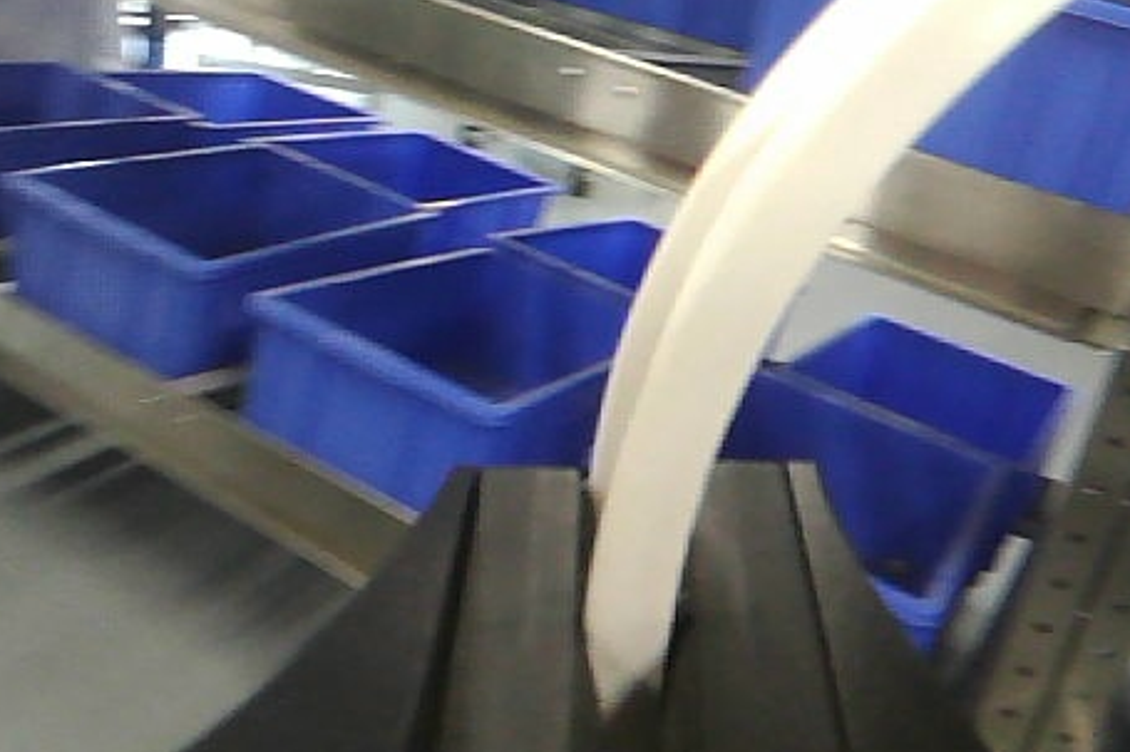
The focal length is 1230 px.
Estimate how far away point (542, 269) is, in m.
1.867
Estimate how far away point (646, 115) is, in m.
1.098
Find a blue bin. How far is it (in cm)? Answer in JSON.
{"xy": [147, 251], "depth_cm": 154.6}
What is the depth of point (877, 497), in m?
1.574
